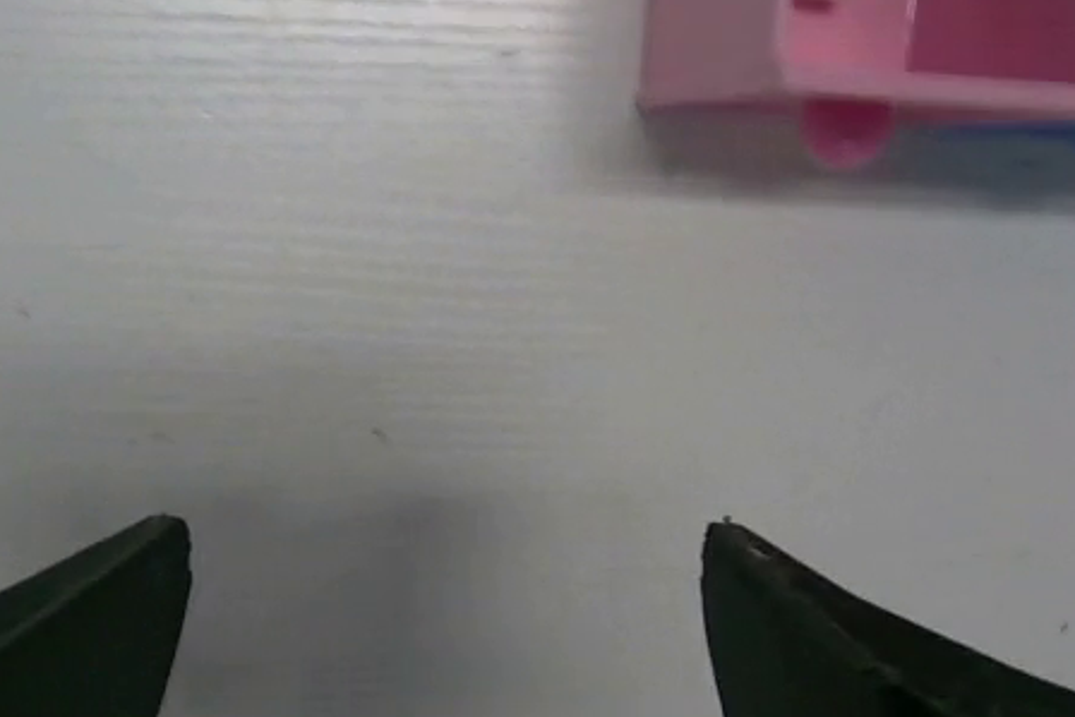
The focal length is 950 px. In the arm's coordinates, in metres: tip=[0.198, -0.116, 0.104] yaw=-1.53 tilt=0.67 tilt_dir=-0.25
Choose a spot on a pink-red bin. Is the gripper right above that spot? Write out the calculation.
Pink-red bin: at (877, 80)
Going straight down, the gripper lands at: (373, 410)
Error right in the picture ≈ 0.081 m
Error up in the picture ≈ 0.073 m
Picture right, in the arm's axes = (cos(yaw), sin(yaw)) = (cos(-1.53), sin(-1.53)) = (0.041, -0.999)
Picture up, in the arm's axes = (-sin(yaw), cos(yaw)) = (0.999, 0.041)
Move = error right · picture right + error up · picture up = 0.081 · (0.041, -0.999) + 0.073 · (0.999, 0.041) = (0.076, -0.078) m
Target = tip + move = (0.198, -0.116) + (0.076, -0.078) = (0.274, -0.194) m
Length of the move = √(0.076² + (-0.078)²) = 0.109 m
Lined up (within 0.02 m)? 0.109 ≥ 0.02, so no
